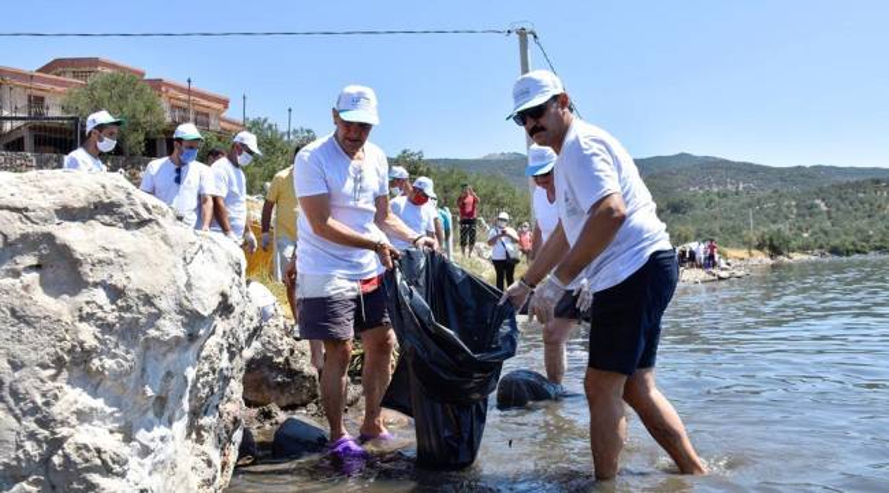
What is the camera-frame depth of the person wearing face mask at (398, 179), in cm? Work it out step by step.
Edge pixels: (398, 165), (398, 196)
Real size across the view ≈ 34.6 cm
Size in the image = 196 − 165 = 31 px
Focal length ≈ 800 px
Depth = focal length × real size ÷ size in the image = 800 × 34.6 ÷ 31 = 892.9 cm
